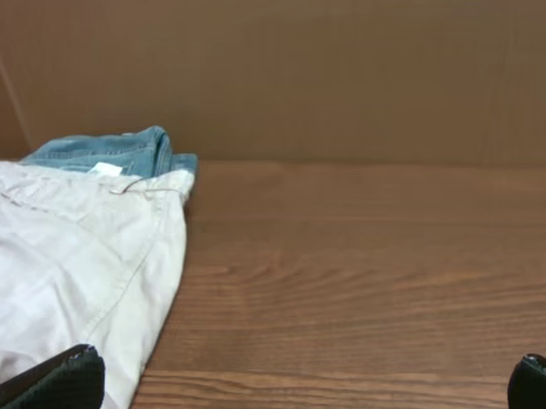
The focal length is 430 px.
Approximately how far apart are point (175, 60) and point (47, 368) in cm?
56.9

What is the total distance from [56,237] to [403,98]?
1.453 ft

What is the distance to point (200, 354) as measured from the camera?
1.052 feet

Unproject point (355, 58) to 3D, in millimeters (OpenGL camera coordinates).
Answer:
(109, 190, -558)

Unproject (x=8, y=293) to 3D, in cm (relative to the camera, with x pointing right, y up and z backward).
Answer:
(-19.9, -6.8, -34.0)

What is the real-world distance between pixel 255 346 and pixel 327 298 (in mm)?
79

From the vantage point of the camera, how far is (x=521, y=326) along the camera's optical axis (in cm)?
32.5

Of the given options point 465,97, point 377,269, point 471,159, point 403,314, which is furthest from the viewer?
point 471,159

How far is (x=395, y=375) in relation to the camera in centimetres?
29.2

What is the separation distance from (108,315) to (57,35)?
1.469ft

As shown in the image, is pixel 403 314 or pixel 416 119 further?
pixel 416 119

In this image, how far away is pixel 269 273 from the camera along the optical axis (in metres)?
0.405

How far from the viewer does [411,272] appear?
0.396 metres

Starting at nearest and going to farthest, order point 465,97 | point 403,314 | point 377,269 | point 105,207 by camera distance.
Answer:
1. point 403,314
2. point 377,269
3. point 105,207
4. point 465,97

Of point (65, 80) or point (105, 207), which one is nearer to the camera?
point (105, 207)

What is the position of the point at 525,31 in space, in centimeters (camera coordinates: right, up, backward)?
(31.3, 21.6, -51.2)

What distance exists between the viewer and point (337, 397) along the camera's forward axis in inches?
10.98

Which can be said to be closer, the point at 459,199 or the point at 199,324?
the point at 199,324

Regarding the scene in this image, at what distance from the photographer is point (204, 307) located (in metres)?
0.366

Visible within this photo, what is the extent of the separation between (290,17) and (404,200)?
0.271m

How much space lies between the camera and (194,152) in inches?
25.93

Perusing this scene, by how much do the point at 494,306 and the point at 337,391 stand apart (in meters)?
0.163

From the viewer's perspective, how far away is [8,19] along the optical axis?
0.608 m
